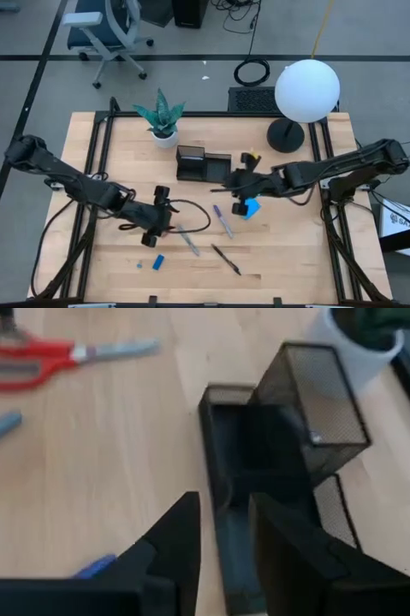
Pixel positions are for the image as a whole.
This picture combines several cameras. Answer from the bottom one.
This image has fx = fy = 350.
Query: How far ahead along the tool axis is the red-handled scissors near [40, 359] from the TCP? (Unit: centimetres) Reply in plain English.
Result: The approach depth from the fingertips to the red-handled scissors near [40, 359] is about 25.6 centimetres.
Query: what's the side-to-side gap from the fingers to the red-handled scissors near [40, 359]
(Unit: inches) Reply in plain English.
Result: The side-to-side move that centers the gripper on the red-handled scissors near [40, 359] is 6.2 inches to the left.
